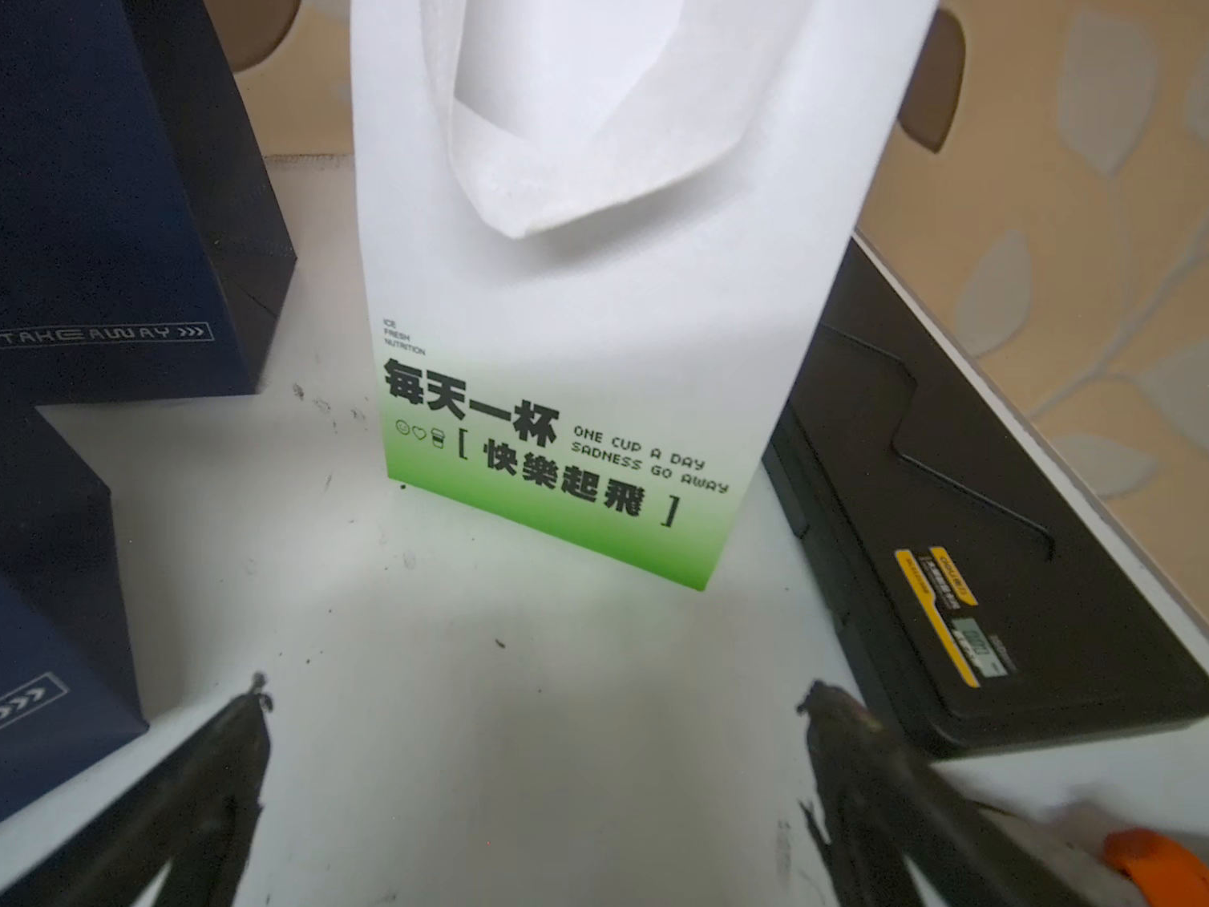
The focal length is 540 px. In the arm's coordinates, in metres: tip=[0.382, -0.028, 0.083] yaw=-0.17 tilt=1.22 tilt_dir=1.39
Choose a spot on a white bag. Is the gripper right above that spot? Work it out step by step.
White bag: pixel (626, 117)
Spot straight below the gripper: (523, 814)
Gap right in the image ~ 0.016 m
Gap up in the image ~ 0.086 m
Image right, in the arm's axes = (cos(yaw), sin(yaw)) = (cos(-0.17), sin(-0.17)) = (0.986, -0.169)
Image up, in the arm's axes = (-sin(yaw), cos(yaw)) = (0.169, 0.986)
Move = gap right * image right + gap up * image up = 0.016 * (0.986, -0.169) + 0.086 * (0.169, 0.986) = (0.030, 0.082) m
Target = tip + move = (0.382, -0.028) + (0.030, 0.082) = (0.412, 0.054) m
Distance to move = sqrt(0.030**2 + 0.082**2) = 0.087 m
Lined up (within 0.02 m)? 0.087 >= 0.02, so no
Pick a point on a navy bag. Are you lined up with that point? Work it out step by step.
Navy bag: pixel (60, 187)
Spot straight below the gripper: (523, 814)
Gap right in the image ~ -0.158 m
Gap up in the image ~ 0.143 m
Image right, in the arm's axes = (cos(yaw), sin(yaw)) = (cos(-0.17), sin(-0.17)) = (0.986, -0.169)
Image up, in the arm's axes = (-sin(yaw), cos(yaw)) = (0.169, 0.986)
Move = gap right * image right + gap up * image up = -0.158 * (0.986, -0.169) + 0.143 * (0.169, 0.986) = (-0.132, 0.168) m
Target = tip + move = (0.382, -0.028) + (-0.132, 0.168) = (0.250, 0.140) m
Distance to move = sqrt((-0.132)**2 + 0.168**2) = 0.214 m
Lined up (within 0.02 m)? 0.214 >= 0.02, so no
